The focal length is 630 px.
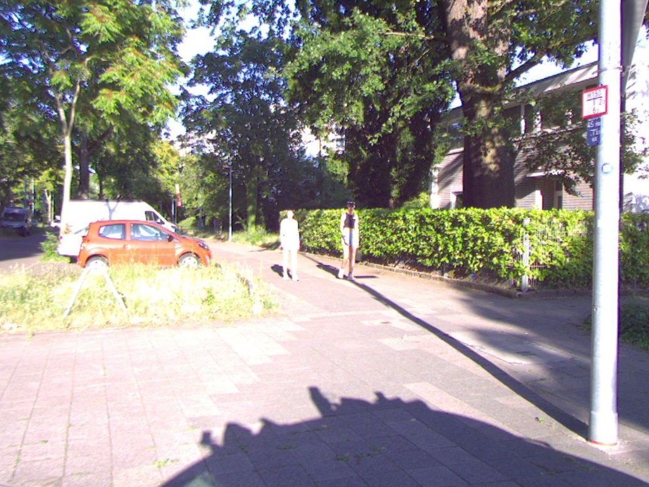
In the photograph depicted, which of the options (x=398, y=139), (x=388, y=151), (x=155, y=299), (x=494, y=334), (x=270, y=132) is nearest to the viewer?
(x=494, y=334)

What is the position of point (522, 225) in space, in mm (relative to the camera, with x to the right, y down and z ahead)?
(3561, -322, 11494)

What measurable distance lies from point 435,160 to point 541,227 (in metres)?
13.4

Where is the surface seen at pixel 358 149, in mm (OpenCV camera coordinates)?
(1336, -3553, 24511)

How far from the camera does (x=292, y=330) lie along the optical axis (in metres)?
8.24

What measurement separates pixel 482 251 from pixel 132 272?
7.23m

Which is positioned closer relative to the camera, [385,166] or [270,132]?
[385,166]

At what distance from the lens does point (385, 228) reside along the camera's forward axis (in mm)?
16954

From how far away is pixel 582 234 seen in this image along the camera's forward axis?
11.8 meters

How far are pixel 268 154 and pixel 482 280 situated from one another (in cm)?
2797

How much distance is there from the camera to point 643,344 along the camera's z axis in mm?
7611

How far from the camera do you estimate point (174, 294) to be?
419 inches

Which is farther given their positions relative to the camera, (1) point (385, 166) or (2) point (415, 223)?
(1) point (385, 166)

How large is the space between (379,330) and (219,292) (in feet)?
12.5

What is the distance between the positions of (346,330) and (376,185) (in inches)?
740

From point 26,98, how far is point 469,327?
78.4 feet

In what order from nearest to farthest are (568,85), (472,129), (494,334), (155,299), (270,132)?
(494,334) < (155,299) < (472,129) < (568,85) < (270,132)

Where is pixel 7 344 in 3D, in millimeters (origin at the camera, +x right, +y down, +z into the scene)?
(-3883, 1186, 7575)

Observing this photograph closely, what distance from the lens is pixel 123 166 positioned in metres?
53.3

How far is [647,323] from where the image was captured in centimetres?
803

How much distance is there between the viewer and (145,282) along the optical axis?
1169 centimetres

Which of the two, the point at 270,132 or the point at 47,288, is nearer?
the point at 47,288

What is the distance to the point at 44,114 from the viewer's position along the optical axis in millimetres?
27551
